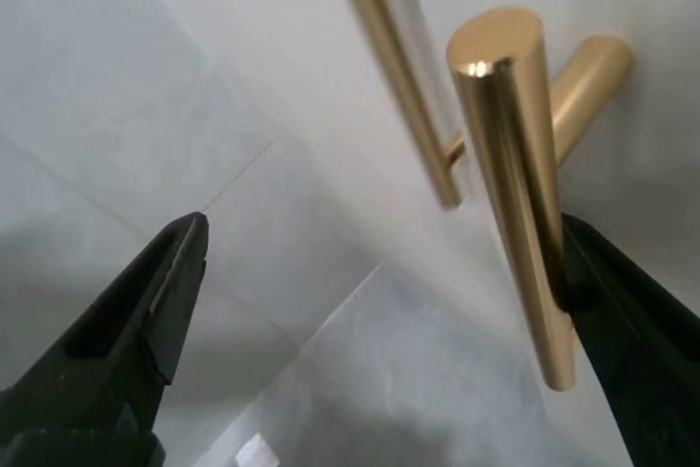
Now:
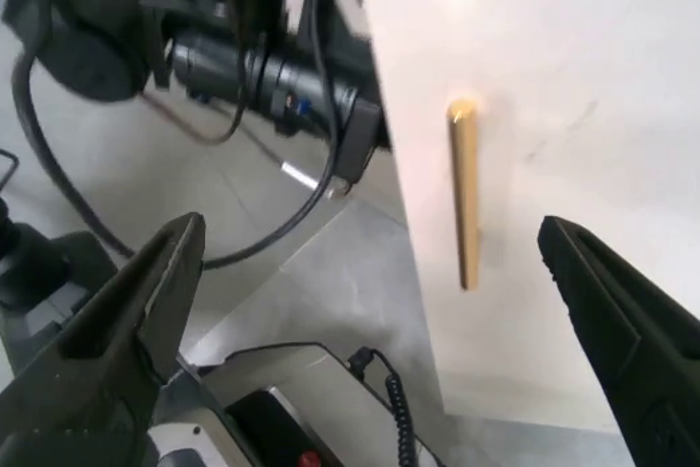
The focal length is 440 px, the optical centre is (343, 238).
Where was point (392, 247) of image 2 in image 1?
[436, 325]
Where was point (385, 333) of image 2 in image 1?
[429, 452]
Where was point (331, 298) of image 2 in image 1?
[362, 394]
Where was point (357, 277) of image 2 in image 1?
[392, 365]
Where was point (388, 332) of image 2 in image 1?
[433, 450]
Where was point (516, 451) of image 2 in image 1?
out of view
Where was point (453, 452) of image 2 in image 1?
out of view
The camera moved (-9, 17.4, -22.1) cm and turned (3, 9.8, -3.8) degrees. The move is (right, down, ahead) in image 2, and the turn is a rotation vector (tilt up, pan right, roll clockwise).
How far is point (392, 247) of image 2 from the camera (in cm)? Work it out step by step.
In image 1: (436, 325)
Lens distortion: small
Without the rotation = (436, 325) rotated by (-3, -9.8, 3.8) degrees = (353, 351)
Shift in y = 351 − 247 = 104 px
Pixels from centre = 351 − 238 = 113 px
Depth = (focal length × move down − pixels from centre × move ahead) ÷ shift = (440 × 17.4 − 113 × (-22.1)) ÷ 104 = (7656 − (-2497.3)) ÷ 104 = 10153.3 ÷ 104 = 97.6 cm
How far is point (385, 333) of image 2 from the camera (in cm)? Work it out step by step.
In image 1: (429, 452)
Lens distortion: small
Without the rotation = (429, 452) rotated by (-3, -9.8, 3.8) degrees = (339, 480)
Shift in y = 480 − 333 = 147 px
Pixels from centre = 480 − 238 = 242 px
Depth = (focal length × move down − pixels from centre × move ahead) ÷ shift = (440 × 17.4 − 242 × (-22.1)) ÷ 147 = (7656 − (-5348.2)) ÷ 147 = 13004.2 ÷ 147 = 88.5 cm
